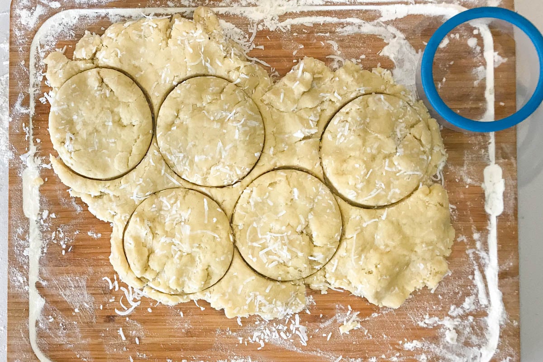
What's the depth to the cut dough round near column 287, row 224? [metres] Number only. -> 0.329
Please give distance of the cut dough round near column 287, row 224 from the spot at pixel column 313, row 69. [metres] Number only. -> 0.118
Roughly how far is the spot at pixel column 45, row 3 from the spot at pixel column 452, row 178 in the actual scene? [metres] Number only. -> 0.349
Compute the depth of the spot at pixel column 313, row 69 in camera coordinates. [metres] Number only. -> 0.342
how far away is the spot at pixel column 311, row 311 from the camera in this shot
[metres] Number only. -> 0.352
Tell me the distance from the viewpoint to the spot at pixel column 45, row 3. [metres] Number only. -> 0.363
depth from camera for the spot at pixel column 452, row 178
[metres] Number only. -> 0.351
